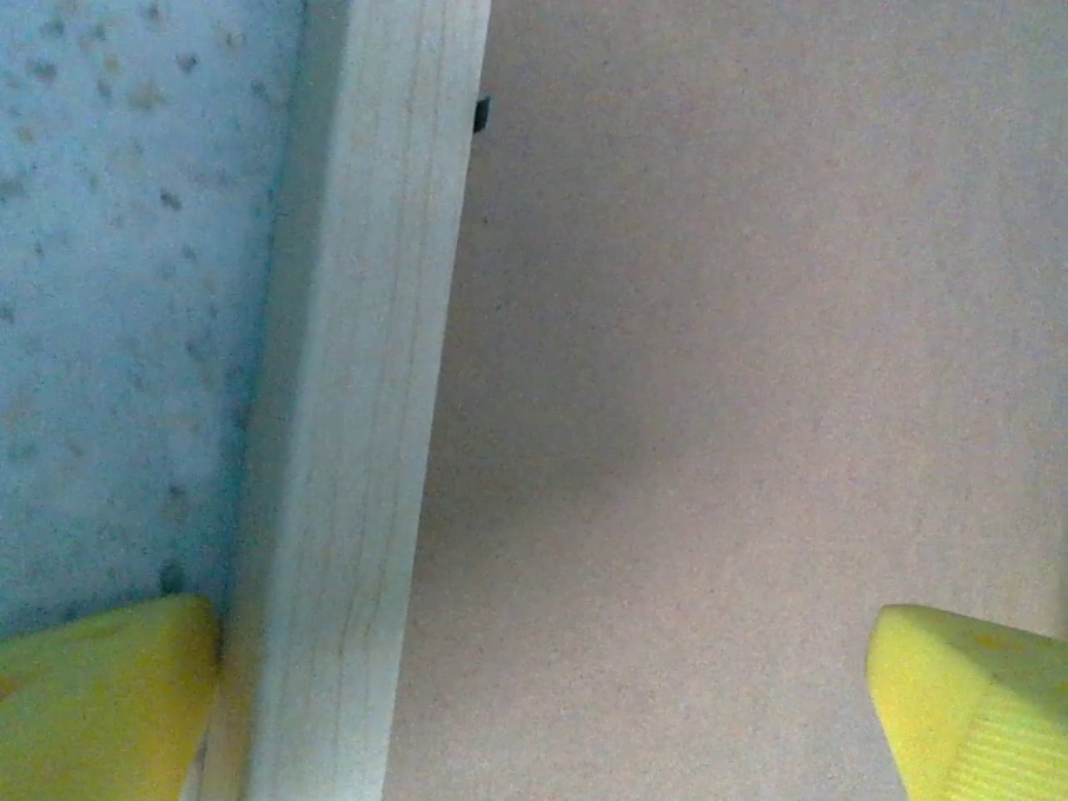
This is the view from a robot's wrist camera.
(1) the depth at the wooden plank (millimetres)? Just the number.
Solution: 83
